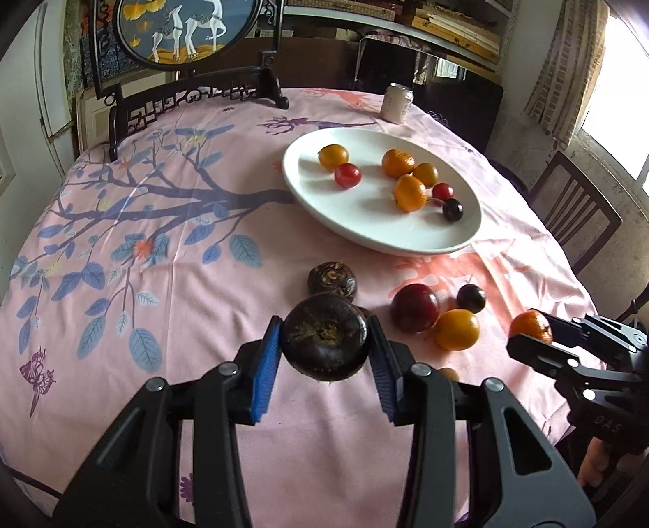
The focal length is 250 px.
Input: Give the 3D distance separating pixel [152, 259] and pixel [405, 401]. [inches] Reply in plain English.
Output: The actual distance between pixel [152, 259] and pixel [405, 401] is close to 9.4 in.
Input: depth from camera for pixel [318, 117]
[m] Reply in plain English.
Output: From the viewpoint of this photo, pixel [318, 117] is 0.453 m away.
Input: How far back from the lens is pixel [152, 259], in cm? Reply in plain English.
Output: Pixel [152, 259] sits 20.3 cm from the camera.
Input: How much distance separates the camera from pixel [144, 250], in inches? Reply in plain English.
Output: The distance between the lens and pixel [144, 250] is 8.2 in.
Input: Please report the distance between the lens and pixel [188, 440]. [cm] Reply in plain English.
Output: From the viewpoint of this photo, pixel [188, 440] is 12.3 cm away.
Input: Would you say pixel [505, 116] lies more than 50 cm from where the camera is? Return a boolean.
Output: True
